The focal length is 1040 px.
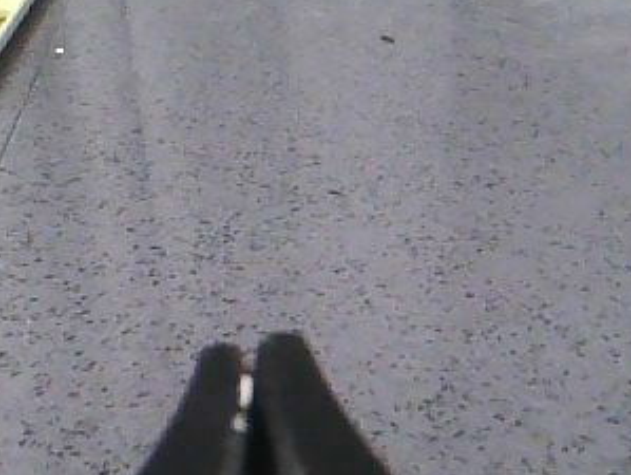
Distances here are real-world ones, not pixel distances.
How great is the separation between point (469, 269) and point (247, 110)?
147mm

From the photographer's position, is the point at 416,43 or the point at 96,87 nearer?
the point at 96,87

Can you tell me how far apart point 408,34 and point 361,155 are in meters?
0.158

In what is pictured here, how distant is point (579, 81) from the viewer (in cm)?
48.1

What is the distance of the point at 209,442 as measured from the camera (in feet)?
0.299

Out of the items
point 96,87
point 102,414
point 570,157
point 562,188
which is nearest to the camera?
point 102,414

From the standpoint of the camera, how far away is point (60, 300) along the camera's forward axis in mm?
303

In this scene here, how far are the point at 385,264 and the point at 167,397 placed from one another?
9.2 centimetres

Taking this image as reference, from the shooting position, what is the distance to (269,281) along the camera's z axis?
31.8 cm

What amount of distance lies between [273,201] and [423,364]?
0.101 metres

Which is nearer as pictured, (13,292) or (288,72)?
(13,292)

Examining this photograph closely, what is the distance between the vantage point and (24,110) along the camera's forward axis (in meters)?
0.429

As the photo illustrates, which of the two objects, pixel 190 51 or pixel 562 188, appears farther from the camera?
pixel 190 51

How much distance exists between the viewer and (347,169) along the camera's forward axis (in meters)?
0.388

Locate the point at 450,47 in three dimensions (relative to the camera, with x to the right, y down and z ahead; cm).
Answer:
(6.8, -9.5, 51.9)

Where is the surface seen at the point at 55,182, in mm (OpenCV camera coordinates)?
(-94, -20, 370)

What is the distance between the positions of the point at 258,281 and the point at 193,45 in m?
0.226

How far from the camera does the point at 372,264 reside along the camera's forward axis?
32.9 cm

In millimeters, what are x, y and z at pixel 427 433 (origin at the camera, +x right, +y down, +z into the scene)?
(27, 47, 261)

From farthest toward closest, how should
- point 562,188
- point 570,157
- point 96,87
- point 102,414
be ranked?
point 96,87 > point 570,157 > point 562,188 > point 102,414

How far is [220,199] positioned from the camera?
14.32 inches

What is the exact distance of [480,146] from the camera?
1.352ft

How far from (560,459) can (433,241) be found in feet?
0.341
